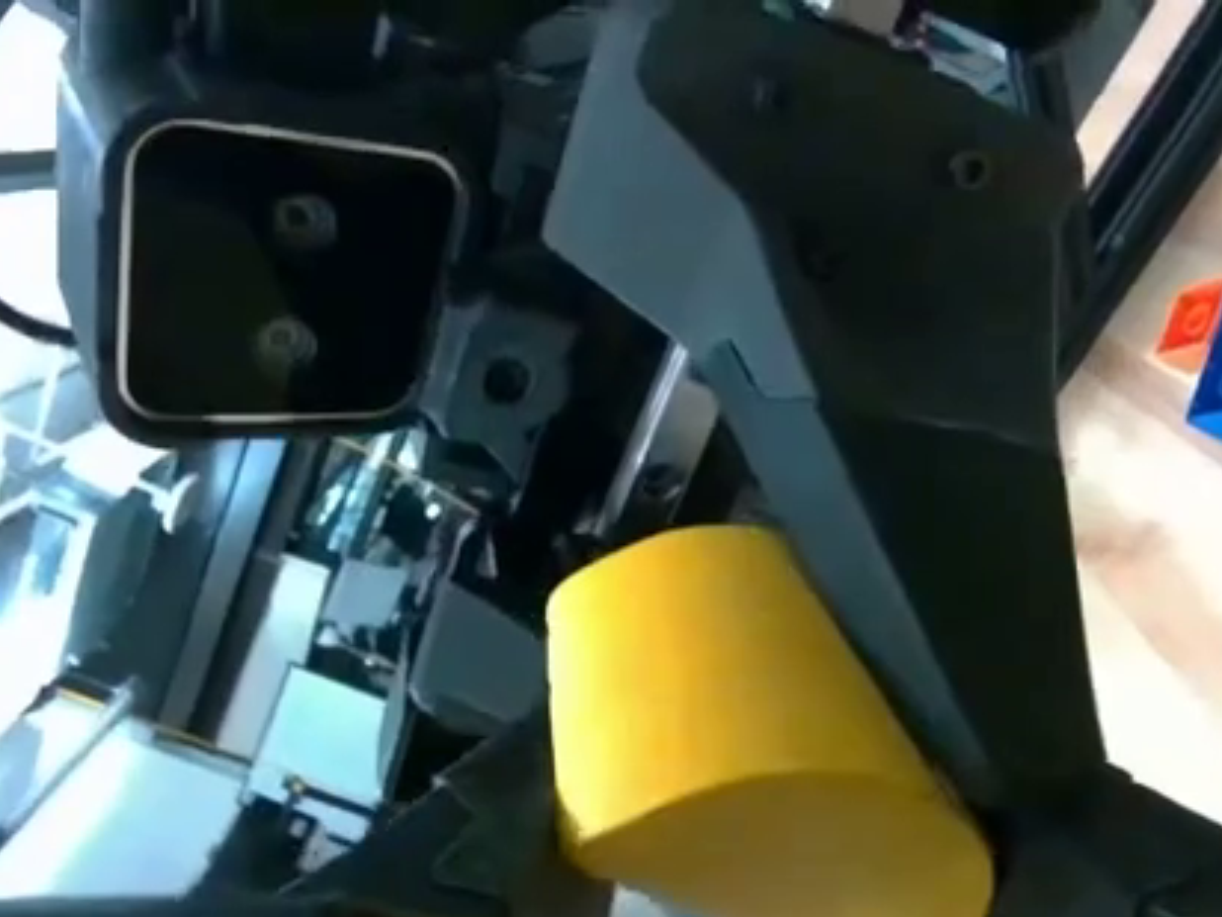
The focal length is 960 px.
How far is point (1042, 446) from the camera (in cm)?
9.0
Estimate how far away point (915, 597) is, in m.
0.077
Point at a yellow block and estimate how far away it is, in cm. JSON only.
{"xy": [737, 776], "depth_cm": 6.6}
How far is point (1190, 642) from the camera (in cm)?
34.9
